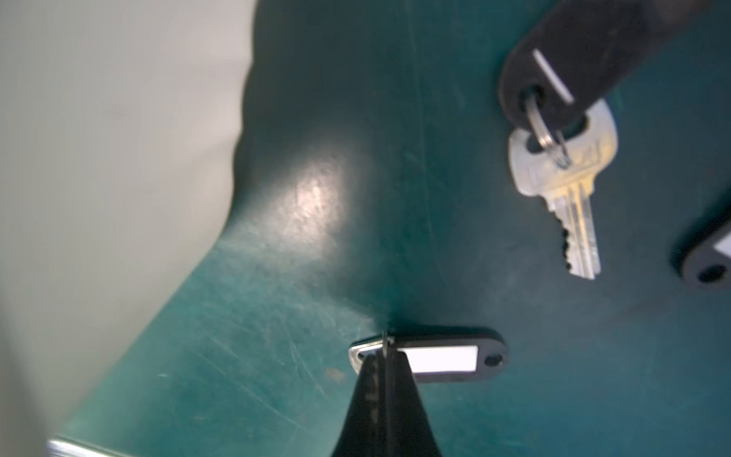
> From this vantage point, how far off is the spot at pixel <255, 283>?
10.0 cm
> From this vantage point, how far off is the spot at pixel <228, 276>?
10.0 cm
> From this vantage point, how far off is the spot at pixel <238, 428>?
14.4 cm
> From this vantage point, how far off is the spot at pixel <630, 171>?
7.2 cm
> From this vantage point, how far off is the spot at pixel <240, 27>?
6.2 cm
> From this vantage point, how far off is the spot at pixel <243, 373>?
12.4 cm
